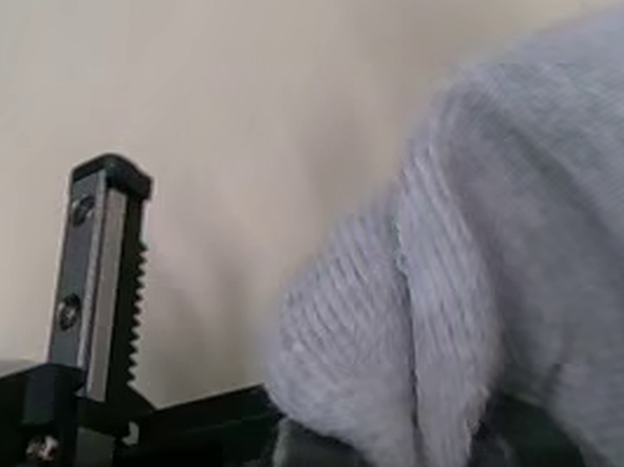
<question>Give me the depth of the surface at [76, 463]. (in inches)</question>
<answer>about 5.4 in</answer>
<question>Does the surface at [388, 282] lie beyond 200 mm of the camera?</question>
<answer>nope</answer>
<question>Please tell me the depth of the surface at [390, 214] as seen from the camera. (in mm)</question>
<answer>about 101 mm</answer>
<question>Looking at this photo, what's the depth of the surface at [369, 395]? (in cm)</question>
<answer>about 8.2 cm</answer>
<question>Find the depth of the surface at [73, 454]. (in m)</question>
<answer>about 0.138 m</answer>
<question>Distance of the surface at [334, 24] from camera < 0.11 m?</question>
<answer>nope</answer>
